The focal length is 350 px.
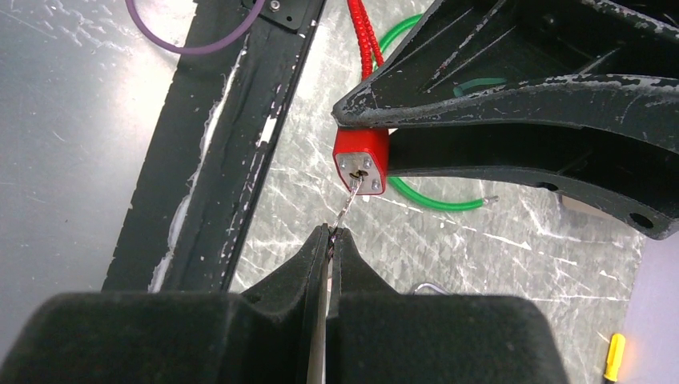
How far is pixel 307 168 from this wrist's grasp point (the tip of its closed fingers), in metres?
0.29

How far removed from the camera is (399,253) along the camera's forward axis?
478 mm

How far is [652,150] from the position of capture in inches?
4.60

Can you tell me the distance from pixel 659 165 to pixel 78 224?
0.45 meters

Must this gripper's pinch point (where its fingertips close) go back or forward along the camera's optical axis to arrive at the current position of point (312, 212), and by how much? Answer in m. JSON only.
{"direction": "forward", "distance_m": 0.285}

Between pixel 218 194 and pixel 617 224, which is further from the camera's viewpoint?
pixel 617 224

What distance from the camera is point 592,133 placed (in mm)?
128

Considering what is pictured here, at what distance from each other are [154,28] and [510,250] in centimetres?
56.0

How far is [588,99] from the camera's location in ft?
0.30

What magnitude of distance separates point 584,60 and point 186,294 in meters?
0.13

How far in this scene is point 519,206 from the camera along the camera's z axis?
21.38 inches

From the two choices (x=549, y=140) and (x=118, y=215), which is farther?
(x=118, y=215)

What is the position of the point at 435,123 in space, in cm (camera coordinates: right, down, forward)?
(3.3, -2.4, 12.6)

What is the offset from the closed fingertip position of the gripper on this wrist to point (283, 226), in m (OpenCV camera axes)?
(-0.070, 0.026, 0.273)

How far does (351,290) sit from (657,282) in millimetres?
788

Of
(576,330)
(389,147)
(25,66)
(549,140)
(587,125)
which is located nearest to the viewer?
(587,125)

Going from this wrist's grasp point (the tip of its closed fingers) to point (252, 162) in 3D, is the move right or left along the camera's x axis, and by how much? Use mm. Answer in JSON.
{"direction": "left", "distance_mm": 103}

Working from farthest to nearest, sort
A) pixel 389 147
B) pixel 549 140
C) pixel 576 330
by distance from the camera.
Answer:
pixel 576 330 → pixel 389 147 → pixel 549 140

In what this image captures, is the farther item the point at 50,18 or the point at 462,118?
the point at 50,18

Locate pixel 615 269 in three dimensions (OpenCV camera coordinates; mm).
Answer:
(493, 144, 628)

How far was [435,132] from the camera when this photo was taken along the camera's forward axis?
0.519 ft

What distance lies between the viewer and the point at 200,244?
0.39 meters

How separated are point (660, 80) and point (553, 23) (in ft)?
0.14

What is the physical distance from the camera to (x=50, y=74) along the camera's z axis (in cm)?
33.5

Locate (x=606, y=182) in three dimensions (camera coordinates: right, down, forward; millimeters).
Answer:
(92, -3, 121)

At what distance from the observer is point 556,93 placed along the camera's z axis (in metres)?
0.10

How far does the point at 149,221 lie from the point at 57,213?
0.272ft
